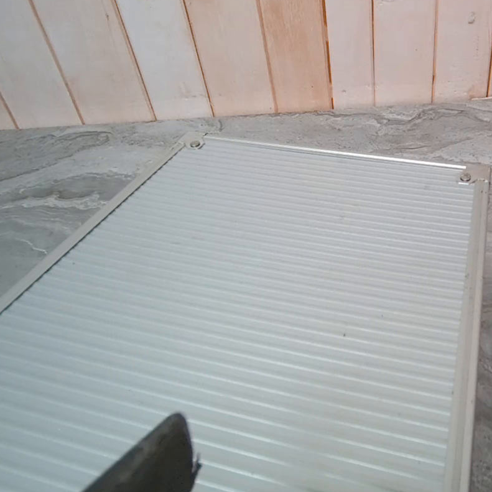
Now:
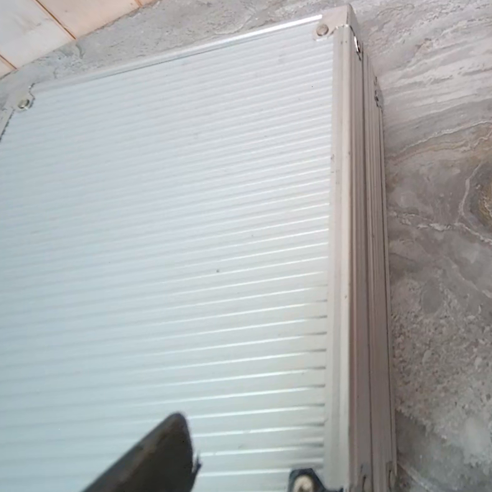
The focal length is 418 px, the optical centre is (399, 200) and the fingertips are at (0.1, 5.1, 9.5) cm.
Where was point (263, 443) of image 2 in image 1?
out of view
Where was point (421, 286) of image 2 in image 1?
out of view
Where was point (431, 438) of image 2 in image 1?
out of view
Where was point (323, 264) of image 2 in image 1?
[451, 363]
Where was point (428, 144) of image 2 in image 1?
out of view
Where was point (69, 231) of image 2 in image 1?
[208, 253]
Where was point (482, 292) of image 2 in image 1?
out of view
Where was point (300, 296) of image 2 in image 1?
[425, 385]
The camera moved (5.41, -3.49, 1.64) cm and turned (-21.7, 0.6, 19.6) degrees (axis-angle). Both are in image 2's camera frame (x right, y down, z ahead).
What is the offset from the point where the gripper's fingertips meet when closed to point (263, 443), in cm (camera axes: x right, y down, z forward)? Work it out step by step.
In image 1: out of view, so can't triangulate
Depth ≈ 13.0 cm
Right of the camera ≈ -4.2 cm
Down from the camera ≈ 7.1 cm
From the fingertips = (right, down, depth) − fingertips = (-4.2, 7.1, 13.0) − (0.1, 5.1, 9.5) = (-4.3, 2.0, 3.5) cm
Between the fingers? no
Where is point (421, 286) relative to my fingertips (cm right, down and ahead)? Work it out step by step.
In image 1: out of view, so can't triangulate
Depth ≈ 20.6 cm
Right of the camera ≈ 1.1 cm
Down from the camera ≈ 4.0 cm
From the fingertips = (right, down, depth) − fingertips = (1.1, 4.0, 20.6) − (0.1, 5.1, 9.5) = (1.0, -1.1, 11.1) cm
Between the fingers? no
